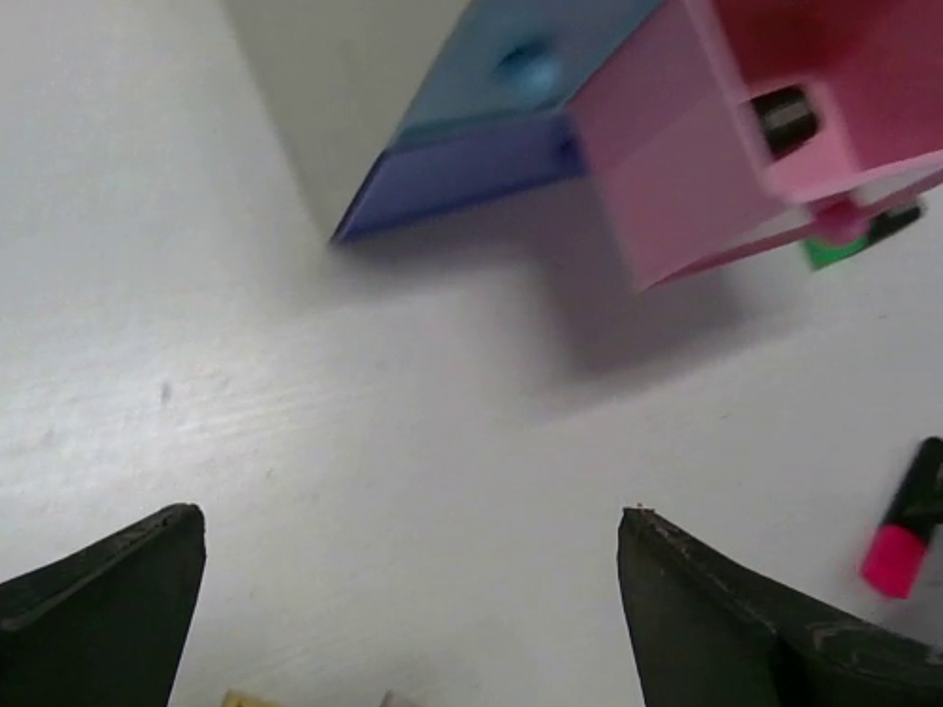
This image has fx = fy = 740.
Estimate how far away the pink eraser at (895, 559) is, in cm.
42.6
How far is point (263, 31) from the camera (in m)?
0.30
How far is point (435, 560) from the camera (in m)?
0.32
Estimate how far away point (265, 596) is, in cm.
29.1
